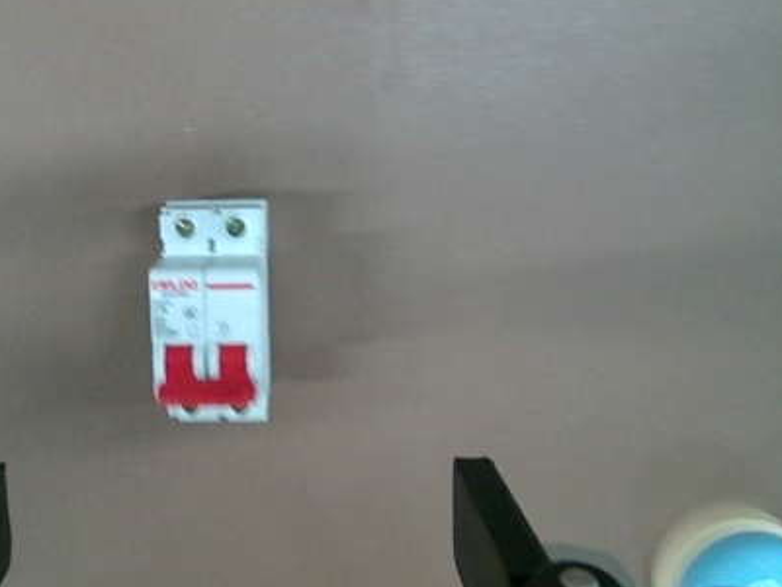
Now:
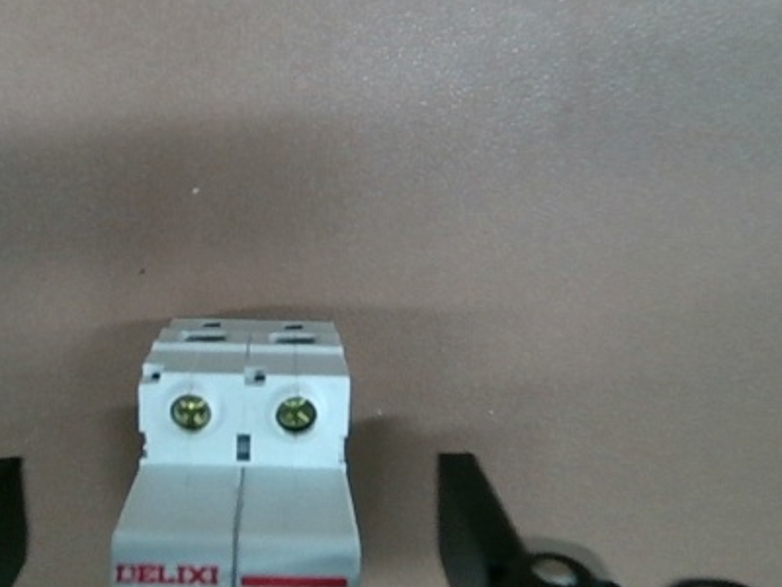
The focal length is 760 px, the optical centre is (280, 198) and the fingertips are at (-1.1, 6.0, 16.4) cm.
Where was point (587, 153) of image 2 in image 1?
[404, 100]
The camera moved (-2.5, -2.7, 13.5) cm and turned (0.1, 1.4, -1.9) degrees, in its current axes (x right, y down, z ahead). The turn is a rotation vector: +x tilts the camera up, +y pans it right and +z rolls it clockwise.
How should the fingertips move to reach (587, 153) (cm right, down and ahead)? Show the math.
Match in image 1: (404, 100)
Lens distortion: small
Without the rotation = (404, 100) rotated by (-0.1, -1.4, 1.9) degrees = (388, 106)
Disparity in x = 388 − 587 = -199 px
Pixels from centre = 388 − 280 = 108 px
Depth = (focal length × move right − pixels from centre × move ahead) / disparity = (760 × (-2.5) − 108 × 13.5) / (-199) = (-1900 − 1458) / (-199) = -3358 / (-199) = 16.9 cm
Right of the camera = (x − centre x) × depth / focal length = (587 − 280) × 16.9 / 760 = 6.8 cm
Down from the camera = (y − centre y) × depth / focal length = (153 − 198) × 16.9 / 760 = -1.0 cm
Offset = (right, down, depth) − fingertips = (6.8, -1.0, 16.9) − (-1.1, 6.0, 16.4) = (7.9, -7.0, 0.5) cm
Between the fingers? no
